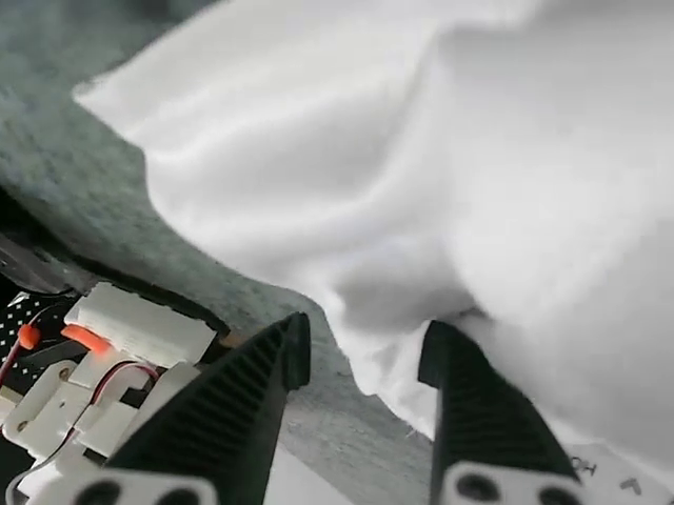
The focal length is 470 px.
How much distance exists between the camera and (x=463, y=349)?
112 millimetres

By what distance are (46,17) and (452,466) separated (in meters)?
0.113

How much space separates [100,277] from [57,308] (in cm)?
5.4

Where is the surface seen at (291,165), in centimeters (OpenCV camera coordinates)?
(-1.2, -1.8, 9.9)

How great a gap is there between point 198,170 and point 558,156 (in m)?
0.078

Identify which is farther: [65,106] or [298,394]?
[298,394]

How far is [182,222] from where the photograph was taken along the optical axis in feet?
0.428

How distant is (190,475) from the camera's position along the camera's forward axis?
7.8 cm

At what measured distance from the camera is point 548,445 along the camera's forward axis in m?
0.084

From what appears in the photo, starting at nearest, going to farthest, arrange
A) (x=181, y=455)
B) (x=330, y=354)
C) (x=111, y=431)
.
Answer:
(x=181, y=455) < (x=330, y=354) < (x=111, y=431)

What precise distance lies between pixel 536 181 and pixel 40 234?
0.192 metres

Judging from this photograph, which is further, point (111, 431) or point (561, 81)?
point (111, 431)

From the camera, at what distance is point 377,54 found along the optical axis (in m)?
0.072

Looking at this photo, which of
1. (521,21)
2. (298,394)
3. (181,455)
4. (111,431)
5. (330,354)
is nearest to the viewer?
(521,21)

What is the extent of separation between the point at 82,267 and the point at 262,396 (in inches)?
5.66

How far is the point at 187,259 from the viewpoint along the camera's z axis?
157mm

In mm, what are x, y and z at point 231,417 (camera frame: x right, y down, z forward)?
(-22, 32, 92)

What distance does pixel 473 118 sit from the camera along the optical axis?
73 millimetres

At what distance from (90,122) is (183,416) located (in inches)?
2.96

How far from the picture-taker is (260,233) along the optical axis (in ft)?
0.381

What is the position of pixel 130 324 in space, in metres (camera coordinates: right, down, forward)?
(-0.088, 0.029, 0.193)

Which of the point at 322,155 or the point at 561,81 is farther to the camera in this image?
the point at 322,155

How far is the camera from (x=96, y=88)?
4.13 inches
